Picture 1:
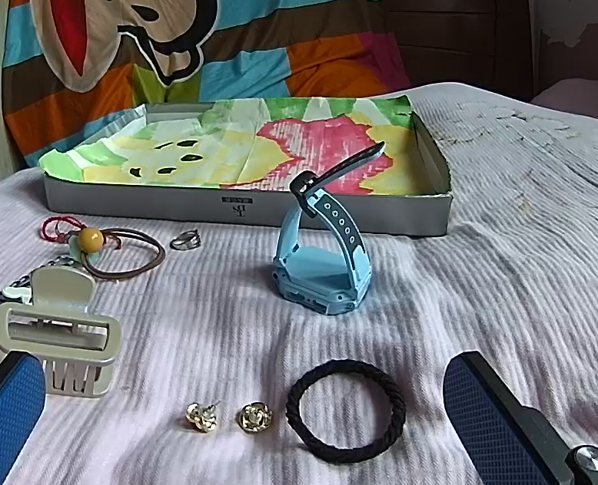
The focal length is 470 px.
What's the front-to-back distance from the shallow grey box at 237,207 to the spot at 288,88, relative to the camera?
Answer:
0.97 m
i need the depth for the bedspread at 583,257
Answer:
0.25 m
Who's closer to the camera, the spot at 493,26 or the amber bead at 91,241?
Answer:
the amber bead at 91,241
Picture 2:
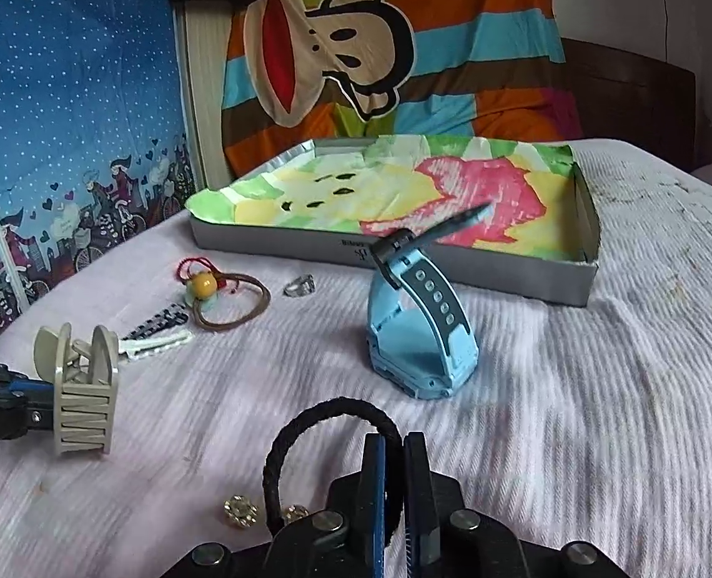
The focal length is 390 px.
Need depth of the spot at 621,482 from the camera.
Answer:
0.10 m
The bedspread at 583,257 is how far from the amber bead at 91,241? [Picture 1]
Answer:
0.32 m
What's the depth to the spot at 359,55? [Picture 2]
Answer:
1.30 m
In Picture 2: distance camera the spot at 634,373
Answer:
0.14 m
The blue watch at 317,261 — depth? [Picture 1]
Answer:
0.28 m
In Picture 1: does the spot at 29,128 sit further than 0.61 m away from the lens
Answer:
yes
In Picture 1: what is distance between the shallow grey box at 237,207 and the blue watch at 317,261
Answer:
0.10 m
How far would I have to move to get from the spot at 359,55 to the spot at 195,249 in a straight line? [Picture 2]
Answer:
1.31 m
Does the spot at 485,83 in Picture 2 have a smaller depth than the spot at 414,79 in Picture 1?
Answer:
yes
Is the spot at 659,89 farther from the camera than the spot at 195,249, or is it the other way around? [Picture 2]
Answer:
the spot at 659,89
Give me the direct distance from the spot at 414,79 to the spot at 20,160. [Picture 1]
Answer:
1.43 m
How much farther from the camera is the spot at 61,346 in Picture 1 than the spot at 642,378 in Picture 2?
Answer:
0.05 m
